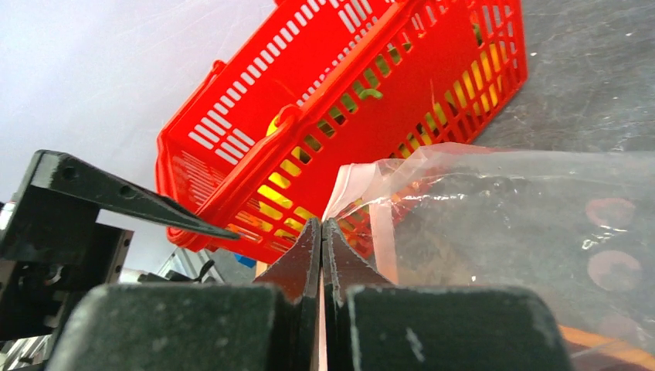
- Please report the distance between the lens and the surface at x=503, y=158. I need it in cm. Reply in plain English.
- It's about 30.8 cm away.
- which is nearer, the surface at x=618, y=56 or the surface at x=69, y=117
Reply in plain English.
- The surface at x=618, y=56 sits closer.
- nearer the camera? the surface at x=497, y=100 or the surface at x=610, y=173
Reply in plain English.
- The surface at x=610, y=173 is closer.
- What's the depth to the surface at x=624, y=58 (cm)? Reply in plain English.
- It's 38.0 cm away.
- What distance is the surface at x=113, y=20 from the camera at (cm)? Reply in plain English.
- 62.3 cm from the camera.
- What's the straight distance from the surface at x=618, y=56 over to the surface at x=624, y=58 (cm)? Reply in plain English.
- Just about 0.7 cm.
